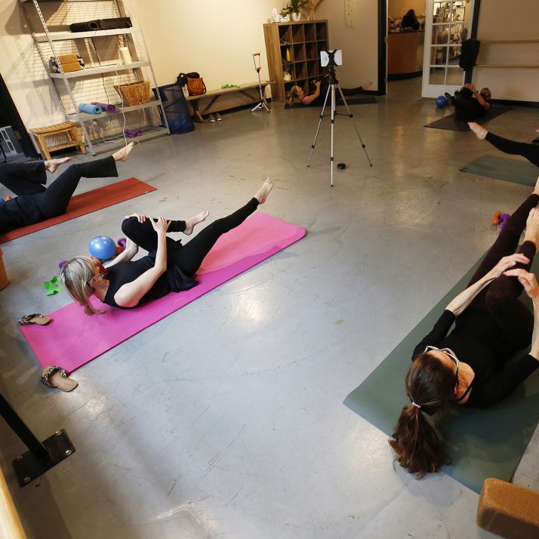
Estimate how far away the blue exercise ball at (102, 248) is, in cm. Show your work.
Edges: (88, 248), (117, 248)
Actual size ≈ 23.8 cm
Size in the image = 117 − 88 = 29 px
Focal length ≈ 390 px
Depth = focal length × actual size / size in the image = 390 × 23.8 / 29 = 320.1 cm
